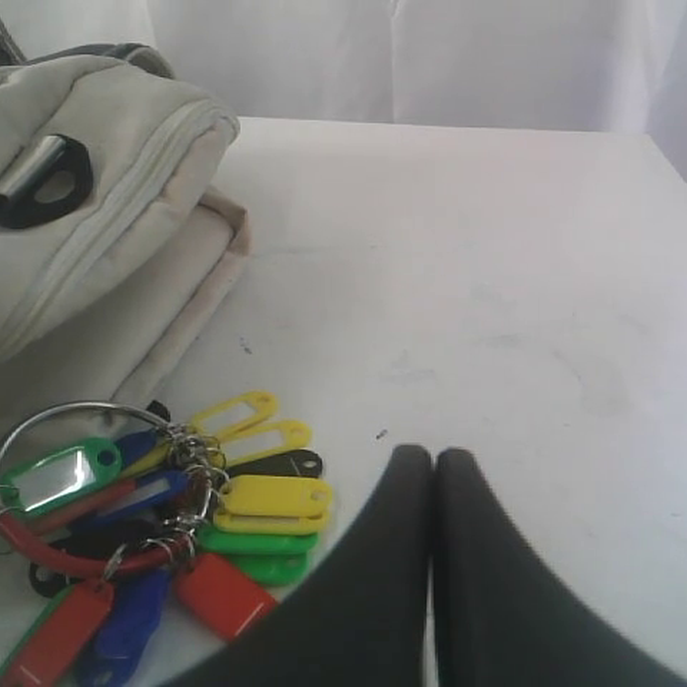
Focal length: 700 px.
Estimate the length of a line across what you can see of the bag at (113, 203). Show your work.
True size ≈ 16.5 cm
Edges: (113, 59), (113, 398)
Apparent size = 398 − 59 = 339 px
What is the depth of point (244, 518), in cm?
29.9
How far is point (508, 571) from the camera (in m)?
0.08
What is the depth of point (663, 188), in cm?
62.5
